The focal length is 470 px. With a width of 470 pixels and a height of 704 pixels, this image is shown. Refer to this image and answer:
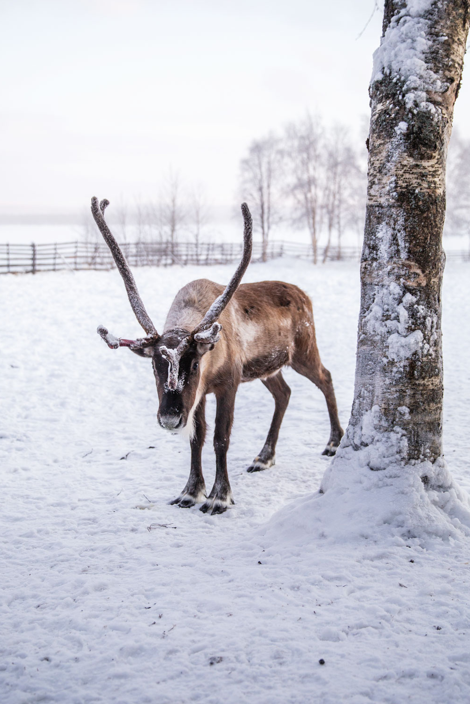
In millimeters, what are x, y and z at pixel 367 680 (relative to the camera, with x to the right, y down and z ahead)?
(525, 1294, 1900)

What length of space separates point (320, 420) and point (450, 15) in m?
4.64

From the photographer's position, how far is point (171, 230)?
118 feet

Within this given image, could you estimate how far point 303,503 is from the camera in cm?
325

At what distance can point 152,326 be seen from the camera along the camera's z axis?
3767mm

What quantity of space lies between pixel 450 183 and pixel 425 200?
35854 millimetres

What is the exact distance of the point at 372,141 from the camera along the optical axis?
3.09 m

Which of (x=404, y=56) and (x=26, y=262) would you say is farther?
(x=26, y=262)

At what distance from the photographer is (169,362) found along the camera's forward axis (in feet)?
11.3

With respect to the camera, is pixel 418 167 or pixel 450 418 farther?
pixel 450 418

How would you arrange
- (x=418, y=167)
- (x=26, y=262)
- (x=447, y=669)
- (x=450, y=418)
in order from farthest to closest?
(x=26, y=262) > (x=450, y=418) > (x=418, y=167) > (x=447, y=669)

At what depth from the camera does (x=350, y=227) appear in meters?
34.0

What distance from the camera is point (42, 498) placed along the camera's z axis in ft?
13.5

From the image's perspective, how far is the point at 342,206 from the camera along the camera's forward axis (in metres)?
32.3

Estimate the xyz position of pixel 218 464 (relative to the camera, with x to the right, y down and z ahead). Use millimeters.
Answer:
(-142, 956, 4072)

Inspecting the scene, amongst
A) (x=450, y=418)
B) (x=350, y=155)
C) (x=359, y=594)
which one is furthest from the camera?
(x=350, y=155)

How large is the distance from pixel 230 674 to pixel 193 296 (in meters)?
3.12

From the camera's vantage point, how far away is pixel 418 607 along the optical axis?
90.6 inches

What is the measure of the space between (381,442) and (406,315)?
0.83 m

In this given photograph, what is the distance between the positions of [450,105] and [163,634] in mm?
3465

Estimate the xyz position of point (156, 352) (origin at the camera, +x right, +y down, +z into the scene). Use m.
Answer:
(-0.59, -0.01, 3.54)

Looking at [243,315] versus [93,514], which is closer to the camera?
[93,514]

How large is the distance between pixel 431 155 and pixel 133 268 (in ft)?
66.8
